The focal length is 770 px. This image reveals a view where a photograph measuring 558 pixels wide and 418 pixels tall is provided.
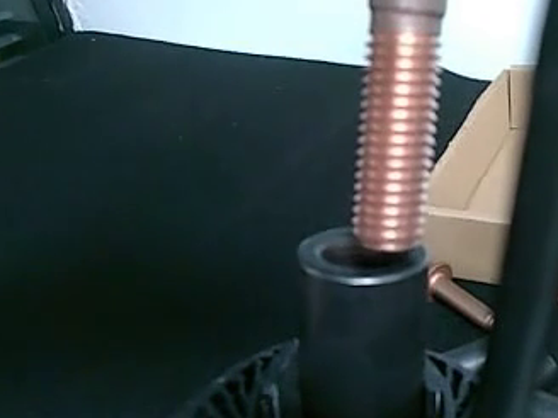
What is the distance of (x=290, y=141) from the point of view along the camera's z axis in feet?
1.609

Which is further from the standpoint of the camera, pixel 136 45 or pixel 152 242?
pixel 136 45

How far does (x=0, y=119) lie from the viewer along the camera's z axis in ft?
2.047

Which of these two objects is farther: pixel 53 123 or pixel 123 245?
pixel 53 123

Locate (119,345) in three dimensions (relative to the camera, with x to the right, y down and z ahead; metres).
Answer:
(-0.071, 0.062, 0.355)

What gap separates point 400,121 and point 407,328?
0.094ft

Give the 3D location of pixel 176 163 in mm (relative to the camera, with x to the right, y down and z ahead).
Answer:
(-64, -28, 496)

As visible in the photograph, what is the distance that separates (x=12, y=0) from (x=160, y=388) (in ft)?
1.616

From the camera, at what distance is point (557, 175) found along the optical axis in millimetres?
61

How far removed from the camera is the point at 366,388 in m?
0.107

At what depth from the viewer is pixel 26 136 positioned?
584 mm

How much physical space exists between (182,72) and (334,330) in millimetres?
549

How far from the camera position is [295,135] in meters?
0.495

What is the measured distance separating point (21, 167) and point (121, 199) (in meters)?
0.107

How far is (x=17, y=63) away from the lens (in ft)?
2.398

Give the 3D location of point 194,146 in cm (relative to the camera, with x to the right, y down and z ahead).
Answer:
(-5.4, -4.0, 51.2)

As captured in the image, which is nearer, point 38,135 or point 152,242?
point 152,242

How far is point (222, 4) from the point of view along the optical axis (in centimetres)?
61.9

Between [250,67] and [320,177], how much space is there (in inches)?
7.71

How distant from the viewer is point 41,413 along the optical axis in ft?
1.078

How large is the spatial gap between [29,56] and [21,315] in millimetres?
407
